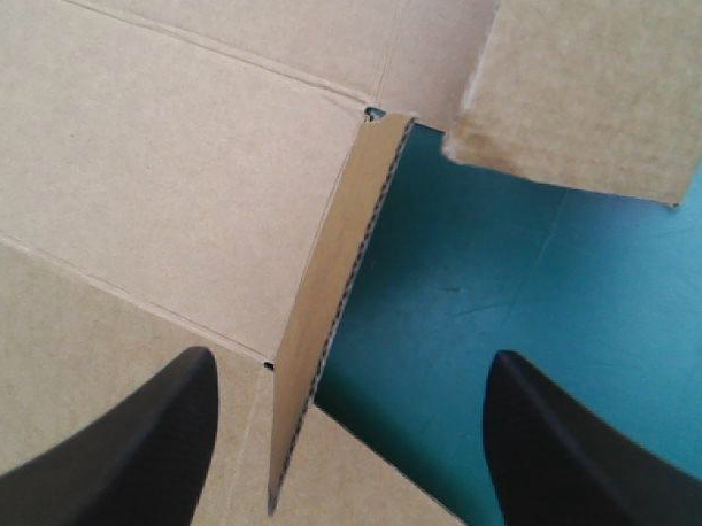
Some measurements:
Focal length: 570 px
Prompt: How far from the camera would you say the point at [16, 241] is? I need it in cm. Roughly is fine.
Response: I'd estimate 26 cm.

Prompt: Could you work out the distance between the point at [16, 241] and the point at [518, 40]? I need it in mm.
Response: Straight line: 237 mm.

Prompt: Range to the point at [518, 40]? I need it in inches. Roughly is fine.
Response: The depth is 5 in.

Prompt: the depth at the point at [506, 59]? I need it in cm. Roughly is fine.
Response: That's 12 cm.

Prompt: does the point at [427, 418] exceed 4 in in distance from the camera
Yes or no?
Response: yes

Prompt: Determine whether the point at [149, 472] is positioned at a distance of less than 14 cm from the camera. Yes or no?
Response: yes

